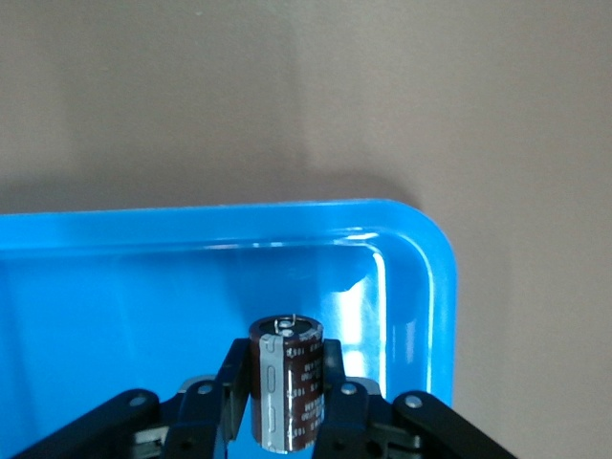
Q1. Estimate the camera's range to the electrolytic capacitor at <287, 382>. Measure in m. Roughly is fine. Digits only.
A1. 0.14

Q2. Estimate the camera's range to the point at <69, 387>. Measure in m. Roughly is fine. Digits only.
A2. 0.20

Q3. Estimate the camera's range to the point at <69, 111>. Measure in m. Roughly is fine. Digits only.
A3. 0.17

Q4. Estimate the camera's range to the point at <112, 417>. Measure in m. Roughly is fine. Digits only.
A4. 0.10

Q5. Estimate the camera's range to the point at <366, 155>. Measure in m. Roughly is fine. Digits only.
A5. 0.18

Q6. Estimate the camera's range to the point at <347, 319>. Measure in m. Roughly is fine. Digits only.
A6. 0.19

